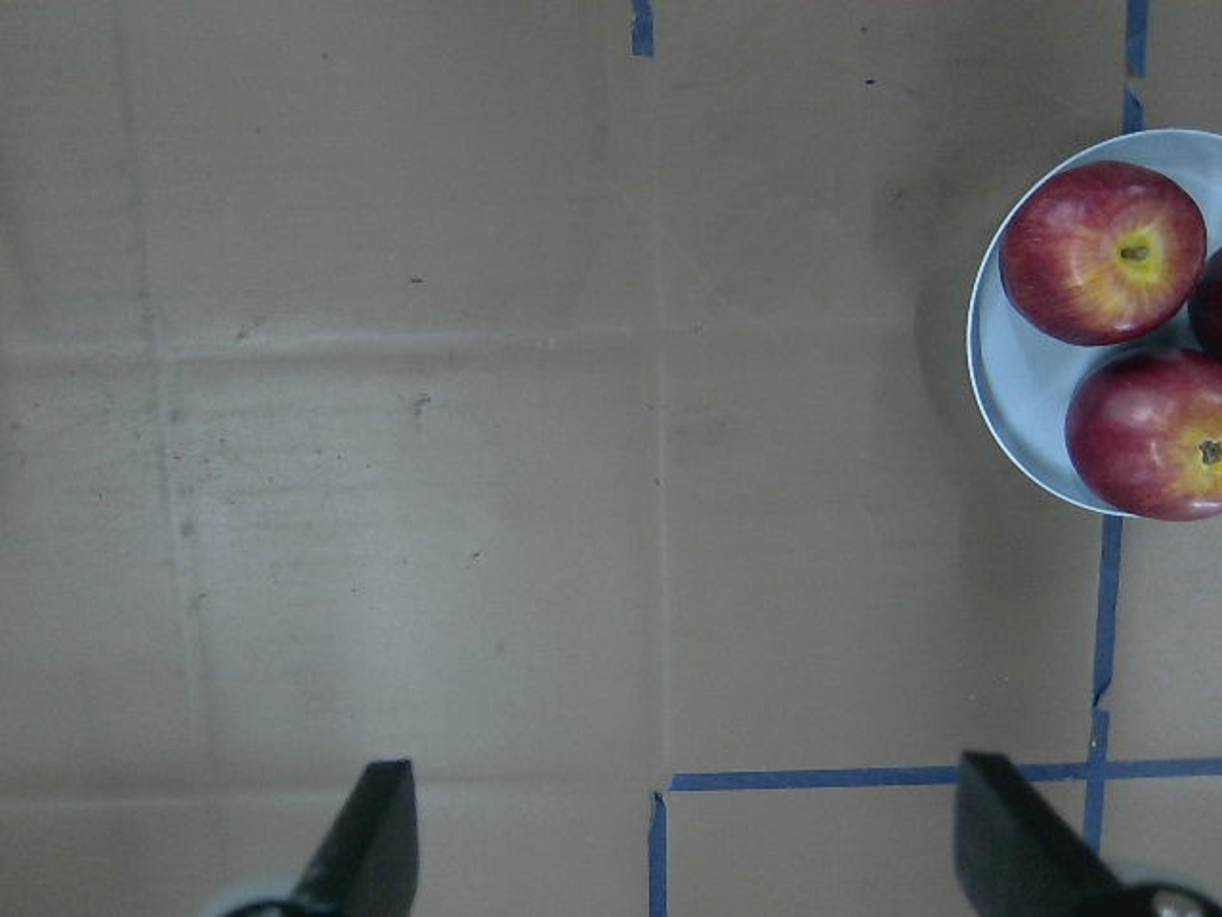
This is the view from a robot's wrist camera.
Edge to edge, the smooth round apple @ (1104, 243) spans 78 mm.
The distance from the camera to the smooth round apple @ (1104, 243) comes out to 364 mm.
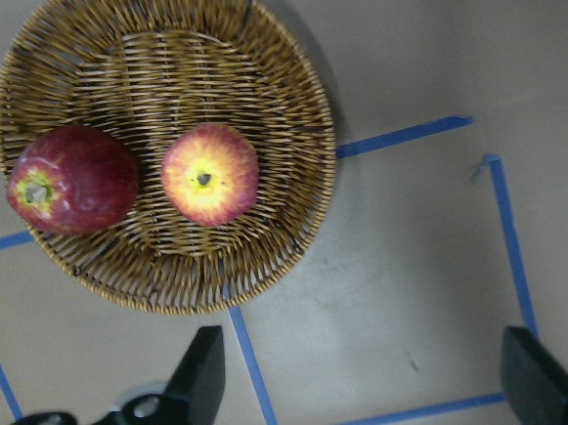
The distance from the camera to the smooth round apple @ (209, 170) comes out to 300 mm.
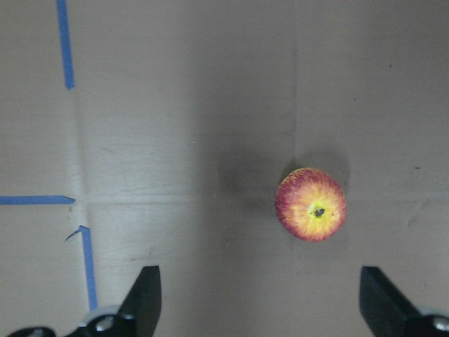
The distance from the camera to the smooth round apple @ (309, 201) comes out to 300 mm.
